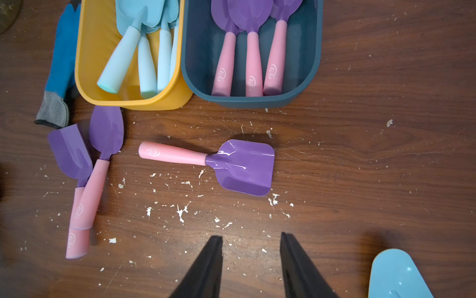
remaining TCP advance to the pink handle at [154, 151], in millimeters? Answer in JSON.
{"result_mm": 164}

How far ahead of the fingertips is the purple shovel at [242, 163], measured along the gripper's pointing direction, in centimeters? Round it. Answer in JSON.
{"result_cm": 15}

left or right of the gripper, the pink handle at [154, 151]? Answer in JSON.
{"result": "left"}

